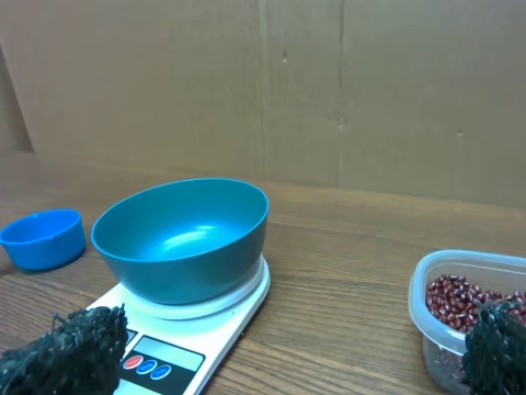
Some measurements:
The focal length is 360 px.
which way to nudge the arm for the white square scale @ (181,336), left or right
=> Left
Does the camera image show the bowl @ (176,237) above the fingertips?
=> Yes
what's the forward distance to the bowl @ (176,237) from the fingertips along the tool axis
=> Approximately 29 centimeters
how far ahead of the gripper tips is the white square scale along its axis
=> Approximately 16 centimeters
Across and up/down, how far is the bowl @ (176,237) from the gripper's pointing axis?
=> Left by 15 centimeters, down by 15 centimeters
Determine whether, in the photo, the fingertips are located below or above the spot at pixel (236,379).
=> Above
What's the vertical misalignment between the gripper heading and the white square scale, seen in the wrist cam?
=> Down by 17 centimeters
